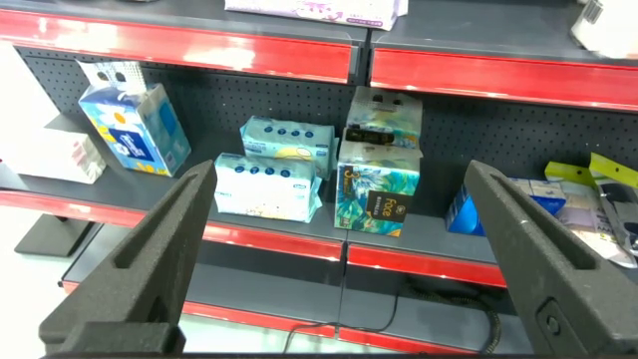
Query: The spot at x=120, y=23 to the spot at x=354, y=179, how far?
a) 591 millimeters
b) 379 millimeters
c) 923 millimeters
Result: b
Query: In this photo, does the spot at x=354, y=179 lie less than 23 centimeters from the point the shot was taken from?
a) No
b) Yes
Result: a
